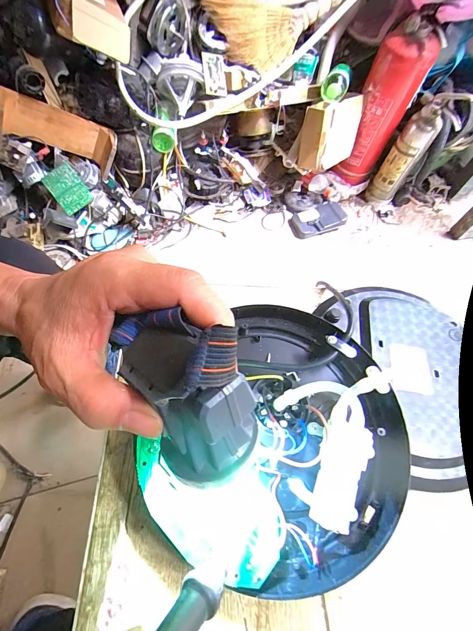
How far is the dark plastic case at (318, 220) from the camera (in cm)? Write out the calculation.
Opposite edges: (291, 231), (344, 211)
Actual size ≈ 19.3 cm
Size in pixels = √((344 - 291)² + (231 - 211)²) = 57 px
Focal length ≈ 310 px
Depth = focal length × actual size / size in pixels = 310 × 19.3 / 57 = 105.0 cm
